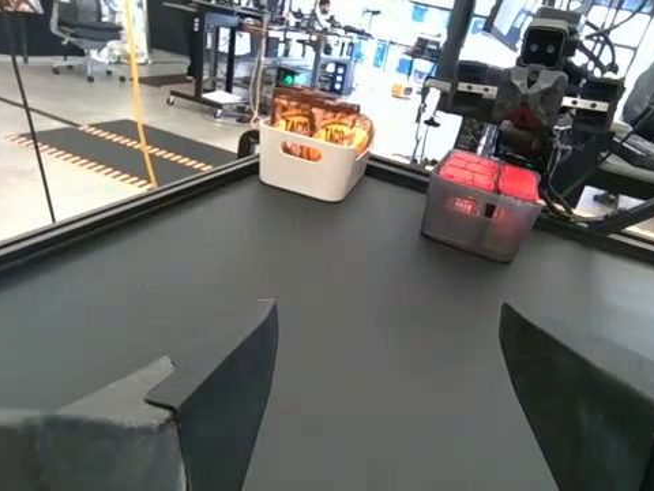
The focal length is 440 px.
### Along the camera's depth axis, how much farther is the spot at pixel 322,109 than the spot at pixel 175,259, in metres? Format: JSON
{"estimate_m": 0.16}

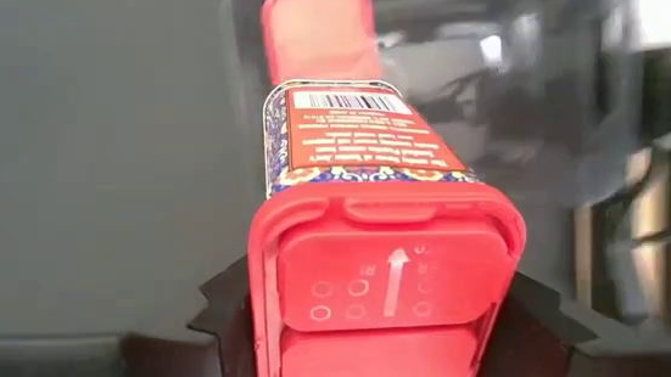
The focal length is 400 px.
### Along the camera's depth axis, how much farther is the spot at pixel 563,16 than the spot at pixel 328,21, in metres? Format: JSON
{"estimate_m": 0.08}

